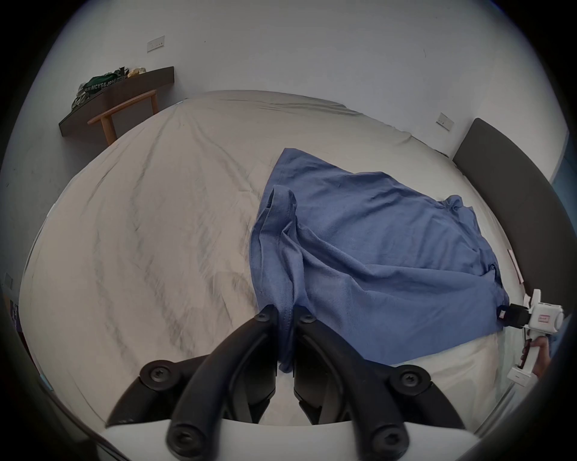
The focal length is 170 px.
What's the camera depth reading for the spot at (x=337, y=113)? 27.6 inches
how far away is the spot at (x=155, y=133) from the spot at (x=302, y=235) 22.2 inches
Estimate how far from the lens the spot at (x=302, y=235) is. 7.8 inches
